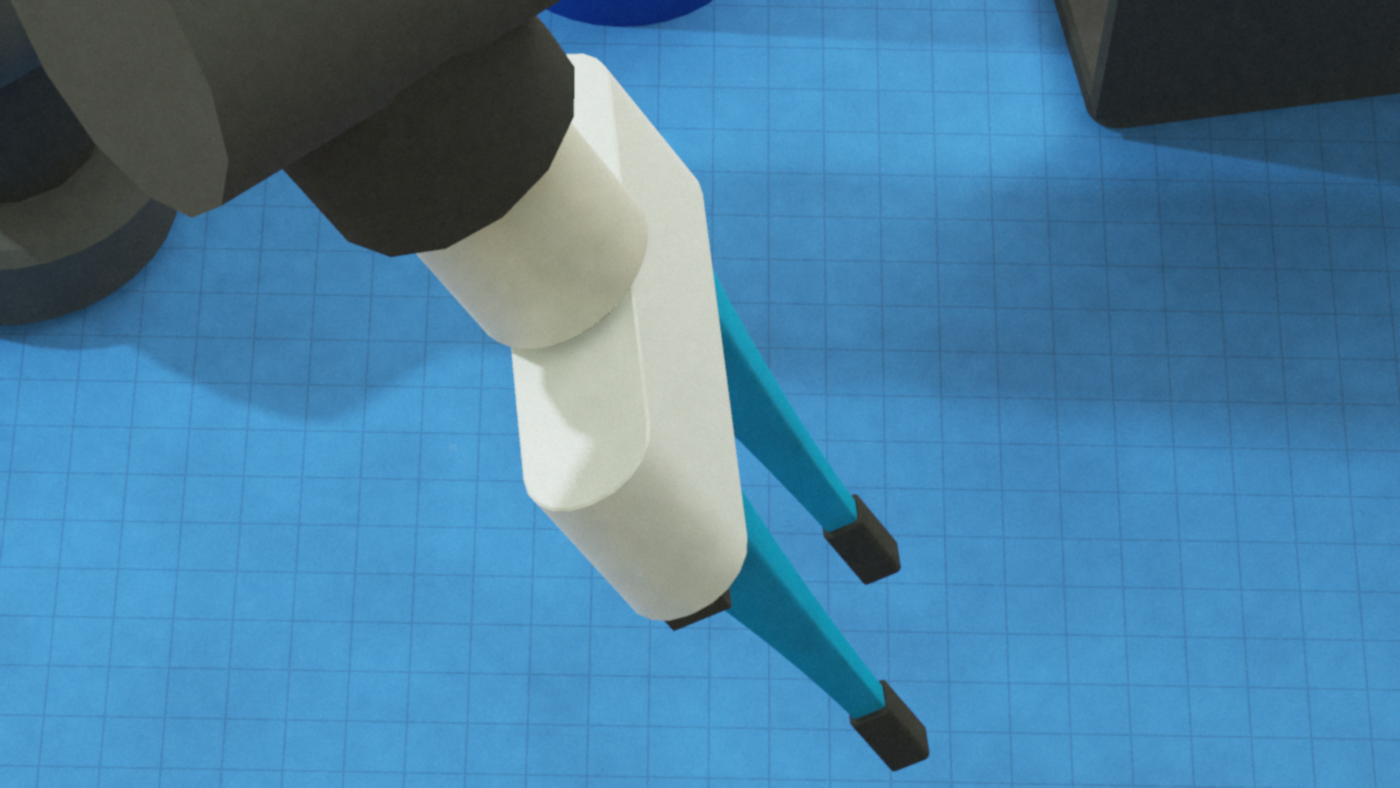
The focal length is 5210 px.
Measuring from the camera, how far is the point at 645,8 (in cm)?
166.7

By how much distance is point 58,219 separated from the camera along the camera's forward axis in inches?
61.99

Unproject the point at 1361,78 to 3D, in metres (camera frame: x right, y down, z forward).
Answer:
(0.209, -0.100, 1.649)

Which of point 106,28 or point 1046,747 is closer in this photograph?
point 106,28

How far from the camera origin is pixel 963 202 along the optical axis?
5.353 ft

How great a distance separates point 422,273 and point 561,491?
0.488m

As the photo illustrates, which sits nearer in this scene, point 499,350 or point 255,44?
point 255,44

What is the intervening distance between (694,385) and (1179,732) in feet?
1.267

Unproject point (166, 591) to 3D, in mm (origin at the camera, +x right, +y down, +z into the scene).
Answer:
(-157, 58, 1535)

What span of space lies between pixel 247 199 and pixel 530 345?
1.599 feet

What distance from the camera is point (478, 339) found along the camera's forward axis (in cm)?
159.4

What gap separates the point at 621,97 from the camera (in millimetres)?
1200

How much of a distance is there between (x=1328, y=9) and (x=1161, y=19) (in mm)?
54

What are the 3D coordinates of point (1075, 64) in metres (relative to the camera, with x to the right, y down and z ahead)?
(0.120, -0.105, 1.661)

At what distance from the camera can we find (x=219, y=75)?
3.390 ft

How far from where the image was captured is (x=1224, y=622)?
153.6 cm

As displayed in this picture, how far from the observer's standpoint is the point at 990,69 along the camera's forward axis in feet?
5.465

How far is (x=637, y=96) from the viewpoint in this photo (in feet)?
5.431

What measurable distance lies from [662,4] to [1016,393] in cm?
18.4

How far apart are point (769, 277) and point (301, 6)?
0.581 metres

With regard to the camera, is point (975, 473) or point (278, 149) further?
point (975, 473)
